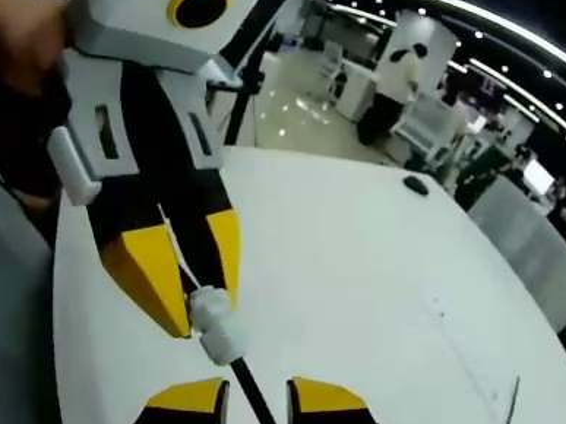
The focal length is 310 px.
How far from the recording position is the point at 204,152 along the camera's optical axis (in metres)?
0.152

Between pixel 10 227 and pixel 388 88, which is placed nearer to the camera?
pixel 10 227

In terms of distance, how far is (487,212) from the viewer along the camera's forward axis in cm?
99.3

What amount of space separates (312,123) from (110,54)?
3764mm

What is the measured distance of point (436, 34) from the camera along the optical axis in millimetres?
4789

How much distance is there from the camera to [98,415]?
19.9cm

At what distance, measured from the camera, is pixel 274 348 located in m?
0.339

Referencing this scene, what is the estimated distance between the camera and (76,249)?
32.7cm

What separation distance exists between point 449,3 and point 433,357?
5818mm

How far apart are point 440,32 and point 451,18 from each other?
42.8 centimetres

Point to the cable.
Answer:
(249, 380)

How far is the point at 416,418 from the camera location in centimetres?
32.2

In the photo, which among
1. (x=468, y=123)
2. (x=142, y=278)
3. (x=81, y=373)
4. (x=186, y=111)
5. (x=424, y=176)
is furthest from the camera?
(x=468, y=123)

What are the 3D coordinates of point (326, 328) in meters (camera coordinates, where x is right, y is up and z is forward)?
(0.062, -0.154, 0.393)

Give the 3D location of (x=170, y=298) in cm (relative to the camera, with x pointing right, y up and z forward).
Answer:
(-4.4, -3.4, 11.2)

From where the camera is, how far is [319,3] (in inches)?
198.74

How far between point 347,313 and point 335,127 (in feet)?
12.199

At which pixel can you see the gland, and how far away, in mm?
(212, 322), 116 mm

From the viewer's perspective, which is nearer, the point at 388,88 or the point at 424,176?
the point at 424,176
